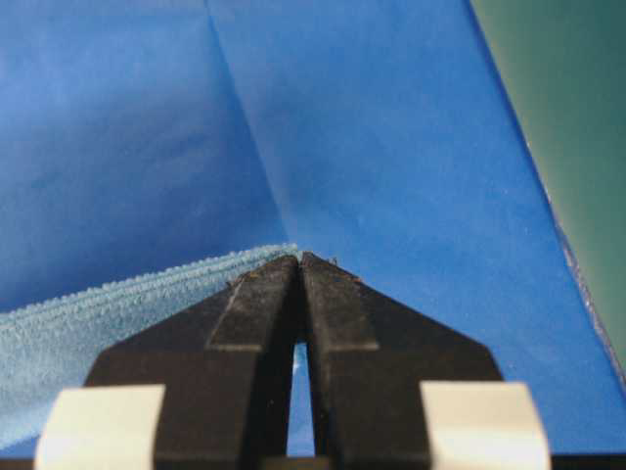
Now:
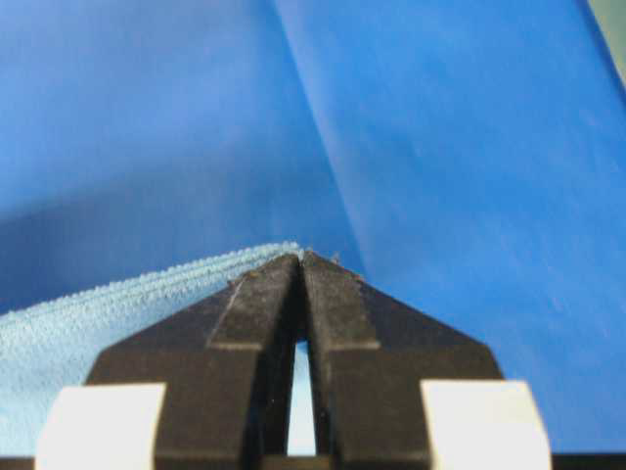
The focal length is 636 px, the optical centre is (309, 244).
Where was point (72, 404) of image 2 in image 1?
on the gripper
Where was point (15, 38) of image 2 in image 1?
out of view
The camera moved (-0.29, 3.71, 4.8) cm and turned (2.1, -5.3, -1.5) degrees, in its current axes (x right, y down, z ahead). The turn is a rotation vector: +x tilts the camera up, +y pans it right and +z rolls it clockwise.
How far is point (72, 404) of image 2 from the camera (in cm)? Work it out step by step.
In image 1: it moves with the camera, so can't triangulate
Estimated depth ≈ 7.3 cm
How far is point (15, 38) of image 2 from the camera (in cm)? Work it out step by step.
In image 1: out of view, so can't triangulate
Estimated depth ≈ 28.0 cm
